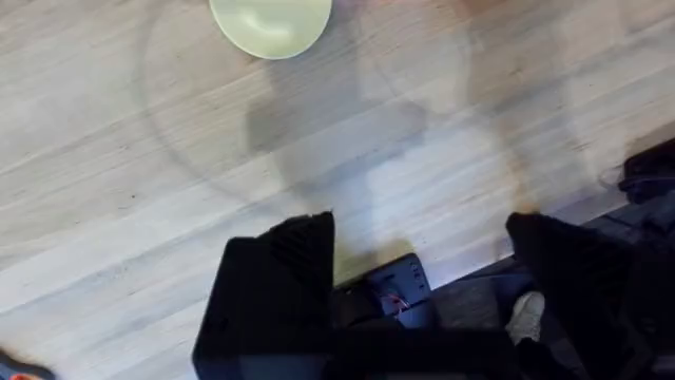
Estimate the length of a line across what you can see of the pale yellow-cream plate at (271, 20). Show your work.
True size ≈ 10.0 cm
Edges: (220, 30), (324, 30)
Size in the image = 324 - 220 = 104 px
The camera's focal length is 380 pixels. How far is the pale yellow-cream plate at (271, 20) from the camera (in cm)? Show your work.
Distance = focal length * true size / size in the image = 380 * 10.0 / 104 = 36.5 cm
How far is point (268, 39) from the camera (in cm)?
37.9
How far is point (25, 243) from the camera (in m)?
0.420
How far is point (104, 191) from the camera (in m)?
0.413
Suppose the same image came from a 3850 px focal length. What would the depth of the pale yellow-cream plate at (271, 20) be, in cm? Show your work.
Distance = focal length * true size / size in the image = 3850 * 10.0 / 104 = 370.2 cm
